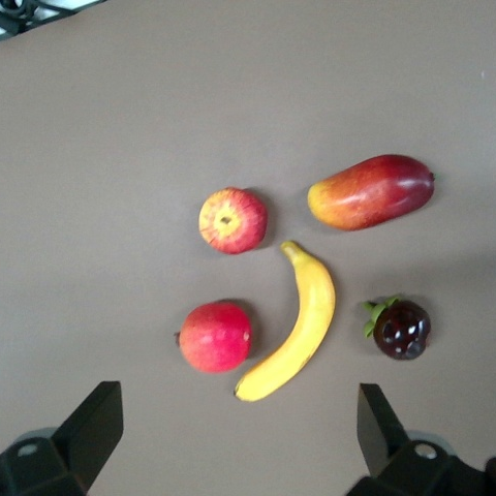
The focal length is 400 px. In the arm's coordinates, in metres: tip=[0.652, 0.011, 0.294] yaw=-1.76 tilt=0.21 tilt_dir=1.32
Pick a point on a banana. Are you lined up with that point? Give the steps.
Banana: pixel (285, 362)
Spot straight below the gripper: (309, 291)
Error right in the image ≈ -0.026 m
Error up in the image ≈ -0.077 m
Image right, in the arm's axes = (cos(yaw), sin(yaw)) = (cos(-1.76), sin(-1.76)) = (-0.188, -0.982)
Image up, in the arm's axes = (-sin(yaw), cos(yaw)) = (0.982, -0.188)
Move = error right × image right + error up × image up = -0.026 × (-0.188, -0.982) + (-0.077) × (0.982, -0.188) = (-0.071, 0.040) m
New position = tip + move = (0.652, 0.011) + (-0.071, 0.040) = (0.581, 0.051) m
Length of the move = √((-0.071)² + 0.040²) = 0.081 m
Lined up (within 0.02 m)? 0.081 ≥ 0.02, so no
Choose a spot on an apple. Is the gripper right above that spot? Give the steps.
Apple: pixel (233, 214)
Spot straight below the gripper: (309, 291)
Error right in the image ≈ -0.072 m
Error up in the image ≈ 0.083 m
Image right, in the arm's axes = (cos(yaw), sin(yaw)) = (cos(-1.76), sin(-1.76)) = (-0.188, -0.982)
Image up, in the arm's axes = (-sin(yaw), cos(yaw)) = (0.982, -0.188)
Move = error right × image right + error up × image up = -0.072 × (-0.188, -0.982) + 0.083 × (0.982, -0.188) = (0.095, 0.055) m
New position = tip + move = (0.652, 0.011) + (0.095, 0.055) = (0.747, 0.066) m
Length of the move = √(0.095² + 0.055²) = 0.110 m
Lined up (within 0.02 m)? 0.110 ≥ 0.02, so no
